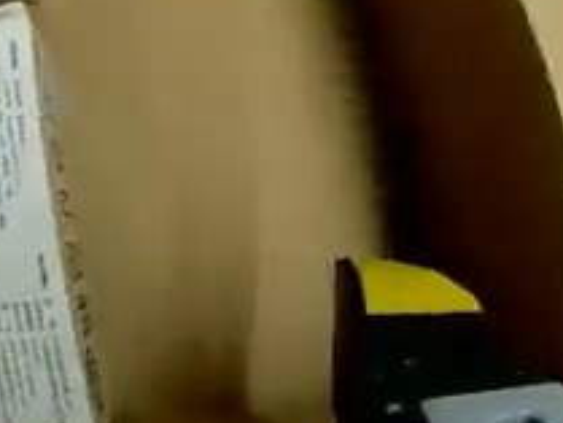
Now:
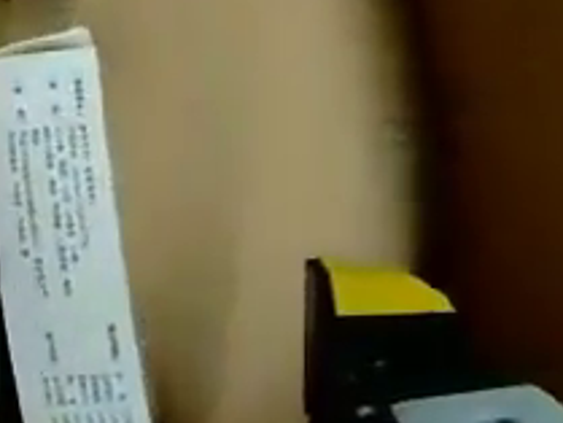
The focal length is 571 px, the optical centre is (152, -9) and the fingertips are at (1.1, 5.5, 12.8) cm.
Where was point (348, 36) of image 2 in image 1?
[291, 12]
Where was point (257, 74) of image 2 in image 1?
[207, 53]
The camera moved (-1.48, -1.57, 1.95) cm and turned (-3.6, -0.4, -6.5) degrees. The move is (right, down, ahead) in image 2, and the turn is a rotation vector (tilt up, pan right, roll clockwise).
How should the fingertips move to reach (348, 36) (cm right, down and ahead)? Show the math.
Same point in image 1: (291, 12)
Lens distortion: too large to triangulate
Depth by eye ≈ 18.8 cm
Right of the camera ≈ 6.8 cm
Down from the camera ≈ 1.5 cm
From the fingertips = (right, down, depth) − fingertips = (6.8, 1.5, 18.8) − (1.1, 5.5, 12.8) = (5.7, -4.0, 6.0) cm
Between the fingers? no
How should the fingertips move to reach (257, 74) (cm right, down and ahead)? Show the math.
Same point in image 1: (207, 53)
Lens distortion: small
With the camera's turn undone = (207, 53) rotated by (3.6, 0.4, 6.5) degrees = (205, 23)
Disparity in x = 205 − 257 = -52 px
Pixels from centre = 205 − 152 = 53 px
Depth = (focal length × move right − pixels from centre × move ahead) ÷ disparity = (571 × (-1.48) − 53 × 1.95) ÷ (-52) = (-845.08 − 103.35) ÷ (-52) = -948.43 ÷ (-52) = 18.2 cm
Right of the camera = (x − centre x) × depth ÷ focal length = (257 − 152) × 18.2 ÷ 571 = 3.3 cm
Down from the camera = (y − centre y) × depth ÷ focal length = (74 − (-9)) × 18.2 ÷ 571 = 2.6 cm
From the fingertips = (right, down, depth) − fingertips = (3.3, 2.6, 18.2) − (1.1, 5.5, 12.8) = (2.2, -2.9, 5.4) cm
Between the fingers? no
